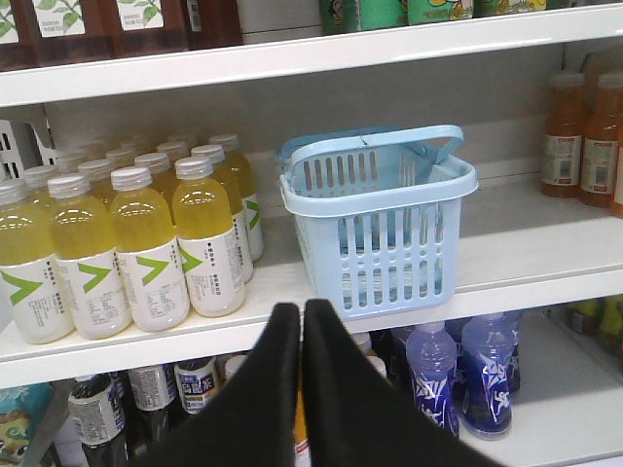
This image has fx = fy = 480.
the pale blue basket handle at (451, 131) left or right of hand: right
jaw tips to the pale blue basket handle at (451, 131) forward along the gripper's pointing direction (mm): 363
